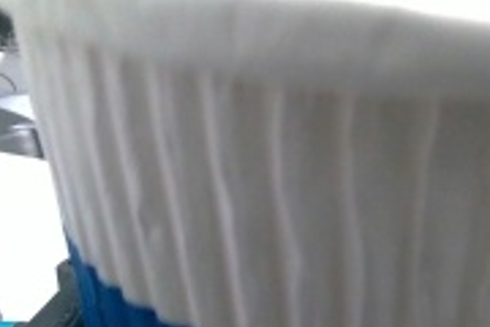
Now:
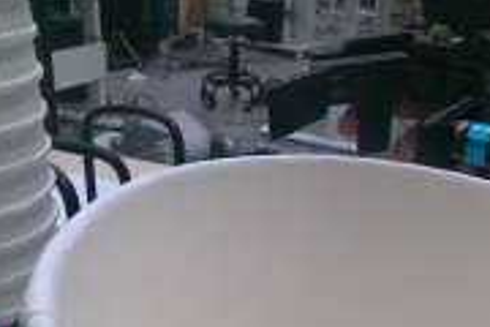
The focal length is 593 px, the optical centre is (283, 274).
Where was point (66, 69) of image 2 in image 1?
out of view
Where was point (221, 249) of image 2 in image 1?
out of view
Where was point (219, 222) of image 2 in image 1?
out of view
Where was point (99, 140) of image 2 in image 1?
out of view
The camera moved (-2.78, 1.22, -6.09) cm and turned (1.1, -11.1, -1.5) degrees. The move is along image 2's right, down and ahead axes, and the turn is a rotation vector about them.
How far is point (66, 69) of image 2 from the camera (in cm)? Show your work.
Match in image 1: out of view, so can't triangulate
Estimated depth ≈ 245.3 cm
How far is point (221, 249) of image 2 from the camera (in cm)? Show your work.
Match in image 1: out of view, so can't triangulate
Estimated depth ≈ 9.2 cm
